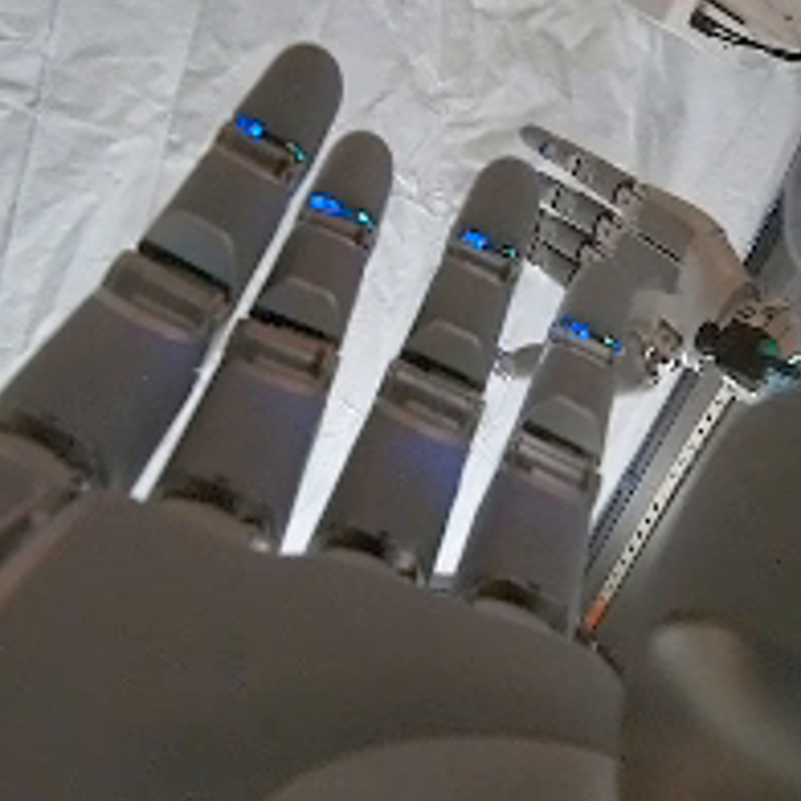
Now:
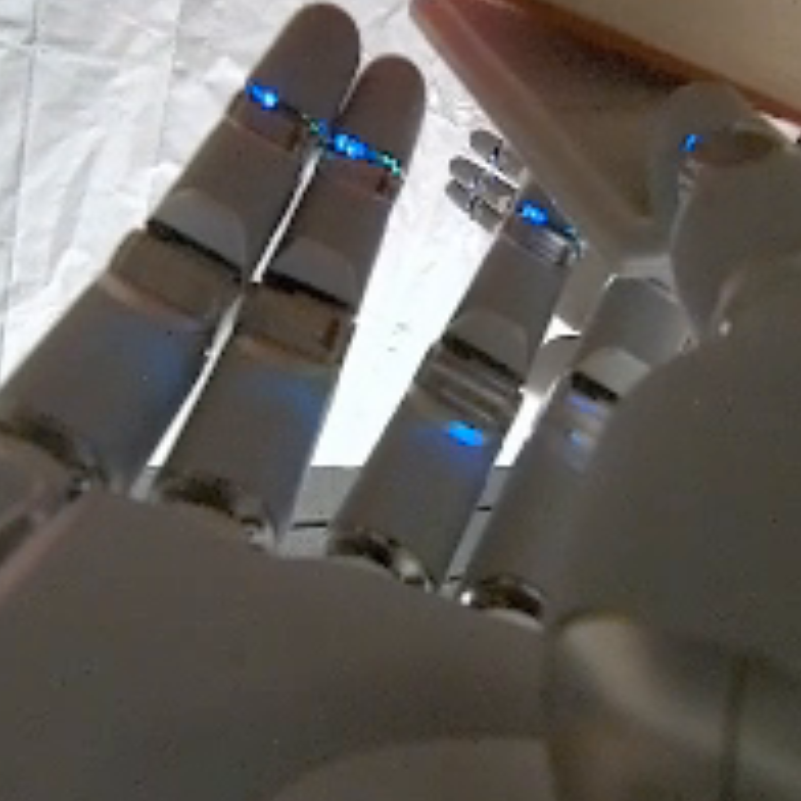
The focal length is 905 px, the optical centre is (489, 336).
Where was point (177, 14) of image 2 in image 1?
[176, 89]
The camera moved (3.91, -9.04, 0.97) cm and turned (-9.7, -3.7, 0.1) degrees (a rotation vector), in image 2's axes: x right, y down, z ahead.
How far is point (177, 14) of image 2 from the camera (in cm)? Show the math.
Match in image 1: (176, 89)
Lens distortion: small, but non-square pixels can throw off triangulation
Estimated depth: about 81.2 cm
